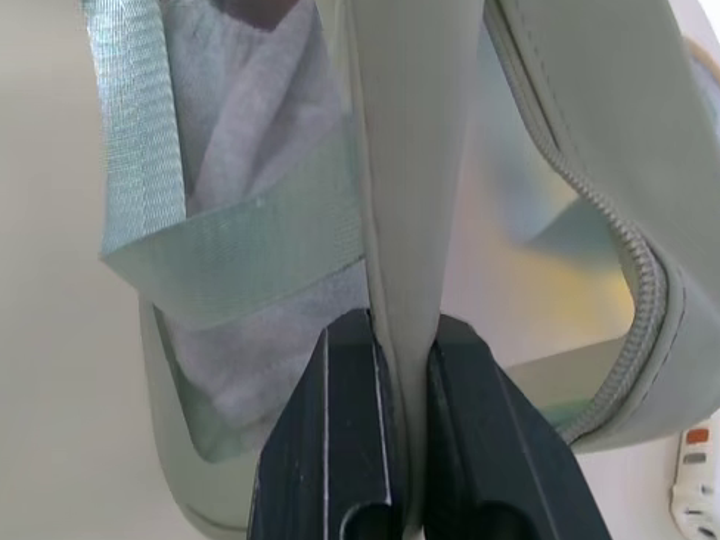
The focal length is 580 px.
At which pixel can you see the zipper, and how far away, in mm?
[641, 284], 95 mm

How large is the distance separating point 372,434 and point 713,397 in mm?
73

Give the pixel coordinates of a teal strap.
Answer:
(232, 239)

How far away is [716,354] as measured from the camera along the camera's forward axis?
0.10 m

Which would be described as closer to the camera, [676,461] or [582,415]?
[582,415]

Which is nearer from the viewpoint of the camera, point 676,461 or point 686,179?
point 686,179

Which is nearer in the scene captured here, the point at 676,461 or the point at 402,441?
the point at 402,441

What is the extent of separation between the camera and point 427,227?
7.7cm

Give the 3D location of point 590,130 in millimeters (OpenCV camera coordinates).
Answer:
(43, -26, 111)

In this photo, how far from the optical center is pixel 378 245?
7.6 cm

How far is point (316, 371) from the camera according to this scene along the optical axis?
0.228 ft

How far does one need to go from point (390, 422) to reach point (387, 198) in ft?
0.10

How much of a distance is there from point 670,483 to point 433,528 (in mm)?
290

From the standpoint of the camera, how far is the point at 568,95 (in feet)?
0.37

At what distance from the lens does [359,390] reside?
0.218 feet

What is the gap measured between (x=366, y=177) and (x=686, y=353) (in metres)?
0.06

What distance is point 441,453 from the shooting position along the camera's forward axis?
0.07 meters

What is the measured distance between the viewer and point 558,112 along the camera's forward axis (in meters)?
0.11

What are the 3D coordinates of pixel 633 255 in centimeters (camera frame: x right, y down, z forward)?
(4.4, -0.2, 9.6)
